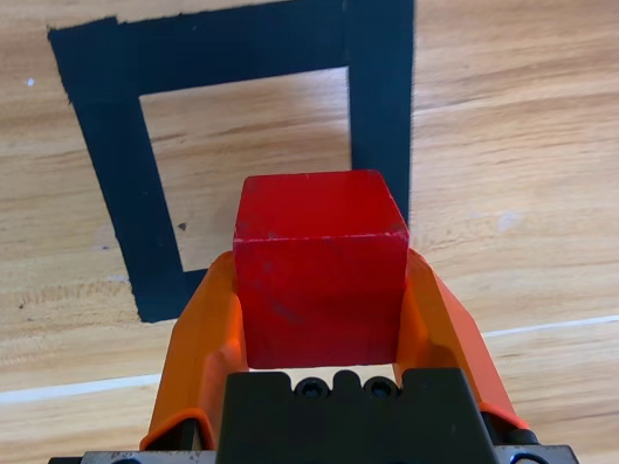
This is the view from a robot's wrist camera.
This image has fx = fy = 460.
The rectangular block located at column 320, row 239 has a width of 4 centimetres.
